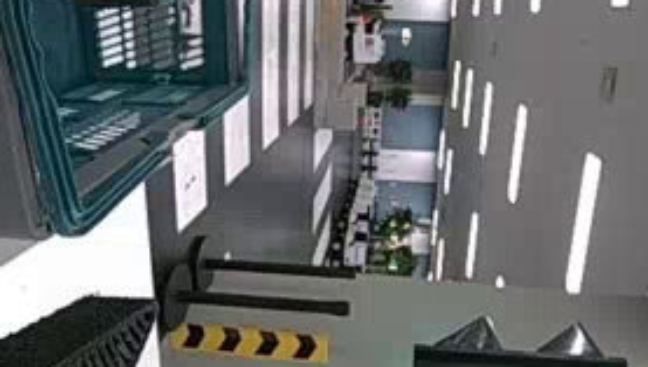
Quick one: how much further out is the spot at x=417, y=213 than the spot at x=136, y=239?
11.25 metres
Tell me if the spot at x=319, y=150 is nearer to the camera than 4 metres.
no
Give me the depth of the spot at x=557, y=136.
4.90 metres
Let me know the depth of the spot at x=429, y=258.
11.91 metres
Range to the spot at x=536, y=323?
2.74 metres
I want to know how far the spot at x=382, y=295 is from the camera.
3.02 metres
